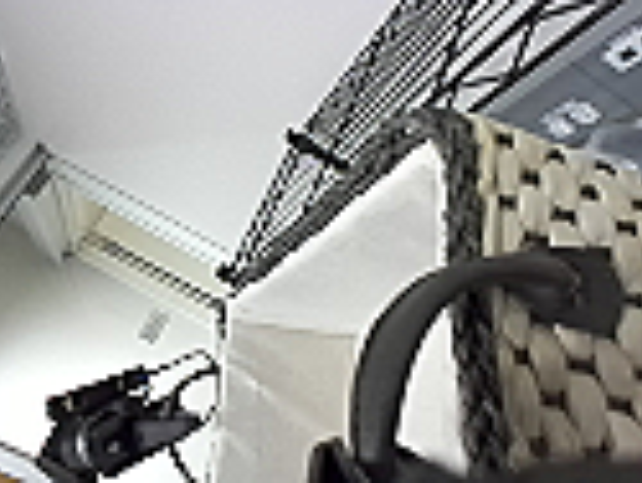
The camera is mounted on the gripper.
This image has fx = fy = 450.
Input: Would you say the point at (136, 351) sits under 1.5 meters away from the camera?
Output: no
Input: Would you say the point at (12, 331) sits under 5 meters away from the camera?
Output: yes
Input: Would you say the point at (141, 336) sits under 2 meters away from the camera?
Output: no
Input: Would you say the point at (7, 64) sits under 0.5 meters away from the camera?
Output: no
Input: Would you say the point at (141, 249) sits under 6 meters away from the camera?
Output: yes
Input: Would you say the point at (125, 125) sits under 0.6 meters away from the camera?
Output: no
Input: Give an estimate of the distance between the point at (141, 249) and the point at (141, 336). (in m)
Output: The point at (141, 249) and the point at (141, 336) sit about 0.53 meters from each other.
